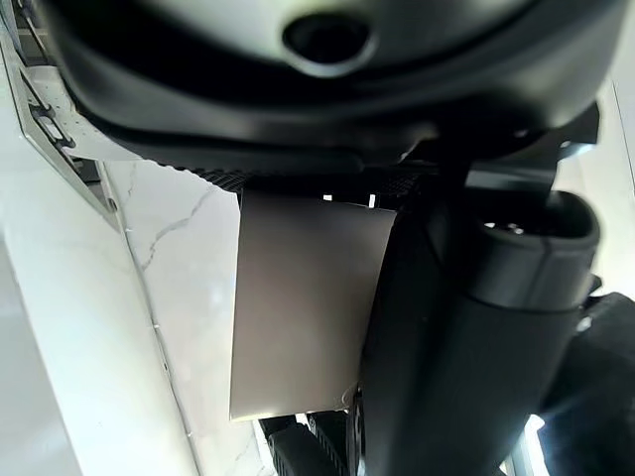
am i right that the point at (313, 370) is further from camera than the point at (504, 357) yes
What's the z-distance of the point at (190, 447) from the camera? Around 663 mm.
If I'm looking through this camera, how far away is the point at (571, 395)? Roughly 78 mm from the viewpoint.
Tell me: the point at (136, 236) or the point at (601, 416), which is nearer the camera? The point at (601, 416), it seems.
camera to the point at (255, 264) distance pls About 88 mm.
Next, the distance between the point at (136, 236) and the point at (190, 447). My estimate is 479 mm.
